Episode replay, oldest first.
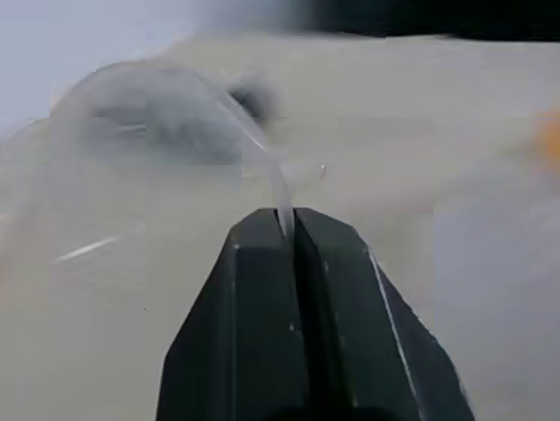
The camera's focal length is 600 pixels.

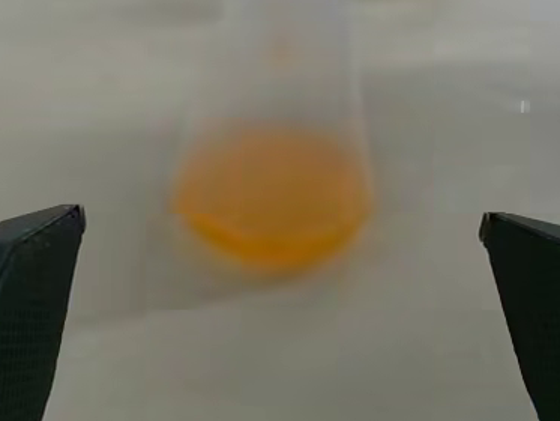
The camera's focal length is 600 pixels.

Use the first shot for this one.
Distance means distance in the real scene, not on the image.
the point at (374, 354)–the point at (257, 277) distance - 0.6 in
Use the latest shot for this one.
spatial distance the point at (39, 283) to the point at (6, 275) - 0.4 in
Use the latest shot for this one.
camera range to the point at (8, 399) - 2.7 in
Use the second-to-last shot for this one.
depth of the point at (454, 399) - 2.5 in
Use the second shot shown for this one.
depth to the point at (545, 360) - 3.3 in
